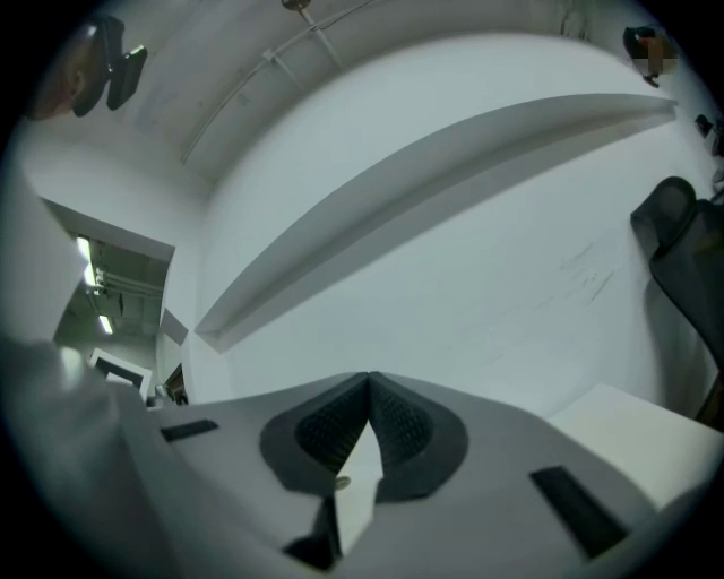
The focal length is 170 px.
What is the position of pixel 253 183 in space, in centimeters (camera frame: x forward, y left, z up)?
(66.8, 55.5, 50.4)

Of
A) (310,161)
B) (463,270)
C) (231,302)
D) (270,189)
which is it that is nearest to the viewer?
(463,270)

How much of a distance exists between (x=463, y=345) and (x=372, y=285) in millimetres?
284

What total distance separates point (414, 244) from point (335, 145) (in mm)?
418

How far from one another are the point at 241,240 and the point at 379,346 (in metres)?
0.660

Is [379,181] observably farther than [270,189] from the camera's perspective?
No

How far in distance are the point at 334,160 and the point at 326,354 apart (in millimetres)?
600

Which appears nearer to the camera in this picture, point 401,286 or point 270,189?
point 401,286

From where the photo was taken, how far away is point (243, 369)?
2.266ft

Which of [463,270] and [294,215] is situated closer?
[463,270]

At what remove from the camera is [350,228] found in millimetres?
558

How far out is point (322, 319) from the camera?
53.9cm

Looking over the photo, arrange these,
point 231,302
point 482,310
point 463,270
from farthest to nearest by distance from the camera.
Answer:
point 231,302 > point 463,270 > point 482,310

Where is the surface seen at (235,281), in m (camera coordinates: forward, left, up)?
(0.559, 0.506, 0.022)

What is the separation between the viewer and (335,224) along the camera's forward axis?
51.9 centimetres

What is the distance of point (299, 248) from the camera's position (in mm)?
552

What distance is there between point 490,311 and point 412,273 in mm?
216

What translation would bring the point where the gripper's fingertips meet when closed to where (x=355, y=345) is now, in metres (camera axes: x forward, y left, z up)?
(0.365, 0.027, -0.116)

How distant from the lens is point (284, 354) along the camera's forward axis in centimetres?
58.4

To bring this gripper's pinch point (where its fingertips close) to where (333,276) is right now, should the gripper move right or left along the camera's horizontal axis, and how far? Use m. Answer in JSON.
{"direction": "left", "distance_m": 0.107}

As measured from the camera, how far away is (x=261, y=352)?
64.6 cm

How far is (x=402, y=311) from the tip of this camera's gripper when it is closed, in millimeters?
345

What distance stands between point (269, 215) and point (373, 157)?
0.393 metres

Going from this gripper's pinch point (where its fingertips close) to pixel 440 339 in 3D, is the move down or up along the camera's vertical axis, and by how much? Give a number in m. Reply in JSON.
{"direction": "down", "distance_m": 0.076}

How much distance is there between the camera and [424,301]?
41.7 centimetres

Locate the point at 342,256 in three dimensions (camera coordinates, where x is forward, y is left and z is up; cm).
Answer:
(55.4, 8.4, 10.1)

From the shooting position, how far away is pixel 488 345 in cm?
33.4
